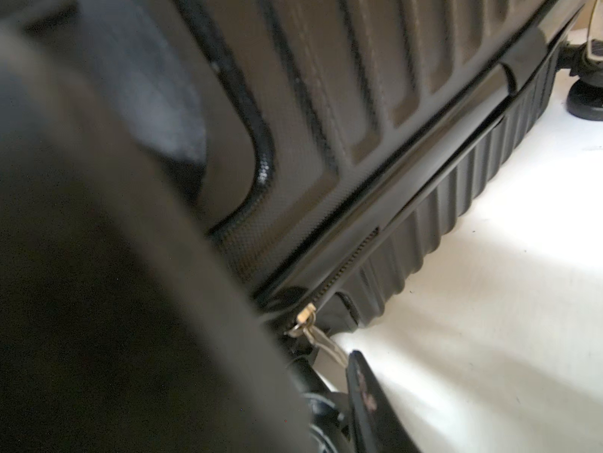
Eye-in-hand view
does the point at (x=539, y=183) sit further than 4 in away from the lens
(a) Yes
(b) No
a
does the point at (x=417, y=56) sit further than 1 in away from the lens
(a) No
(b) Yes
b
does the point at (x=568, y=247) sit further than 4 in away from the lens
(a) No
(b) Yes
b
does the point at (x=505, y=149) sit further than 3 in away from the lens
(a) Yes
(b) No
a
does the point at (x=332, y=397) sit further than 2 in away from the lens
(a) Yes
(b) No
a
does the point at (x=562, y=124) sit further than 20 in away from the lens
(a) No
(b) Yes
a
